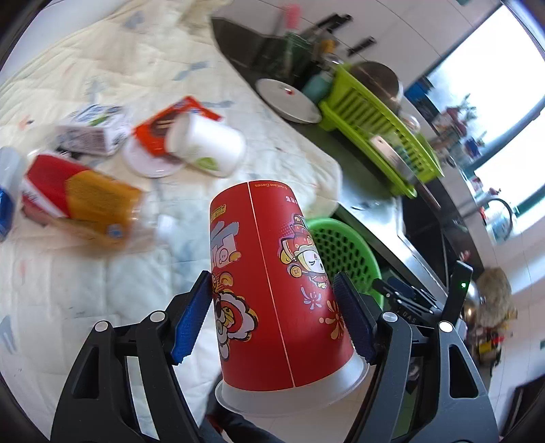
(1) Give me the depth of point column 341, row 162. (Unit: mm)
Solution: 500
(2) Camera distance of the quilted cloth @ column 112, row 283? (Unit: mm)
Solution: 163
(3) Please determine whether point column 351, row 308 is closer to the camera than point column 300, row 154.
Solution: yes
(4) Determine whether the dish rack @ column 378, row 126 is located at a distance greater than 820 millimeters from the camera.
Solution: no
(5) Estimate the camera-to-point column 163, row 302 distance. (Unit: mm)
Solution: 184
